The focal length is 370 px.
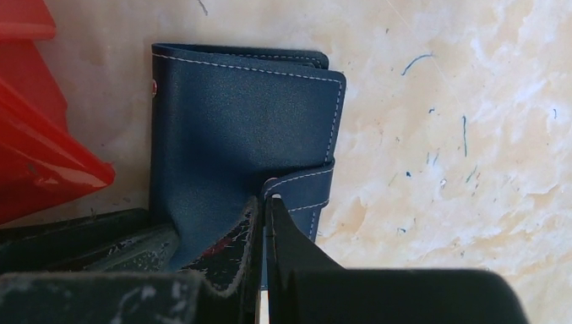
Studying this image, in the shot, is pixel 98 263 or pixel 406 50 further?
pixel 406 50

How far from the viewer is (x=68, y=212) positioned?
147 mm

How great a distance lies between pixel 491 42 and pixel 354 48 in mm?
79

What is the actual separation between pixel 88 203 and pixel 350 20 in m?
0.136

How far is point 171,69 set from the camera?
13.5cm

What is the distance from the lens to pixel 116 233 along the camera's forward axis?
0.146m

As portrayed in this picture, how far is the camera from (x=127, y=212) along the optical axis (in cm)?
15.1

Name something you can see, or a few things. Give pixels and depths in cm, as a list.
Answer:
- card holder [238, 125]: 15.1 cm

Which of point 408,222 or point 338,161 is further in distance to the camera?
point 408,222

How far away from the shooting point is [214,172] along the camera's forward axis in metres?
0.154

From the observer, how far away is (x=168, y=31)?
0.138 m

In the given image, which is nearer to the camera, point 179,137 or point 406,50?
point 179,137

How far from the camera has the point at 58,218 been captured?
147 millimetres

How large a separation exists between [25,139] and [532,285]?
1.045 feet

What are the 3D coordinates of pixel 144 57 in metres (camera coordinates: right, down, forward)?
(-0.054, -0.040, 0.138)

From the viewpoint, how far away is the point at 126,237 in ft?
0.470

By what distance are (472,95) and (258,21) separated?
0.402ft

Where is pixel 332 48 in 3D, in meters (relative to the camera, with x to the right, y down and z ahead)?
(0.020, -0.050, 0.161)
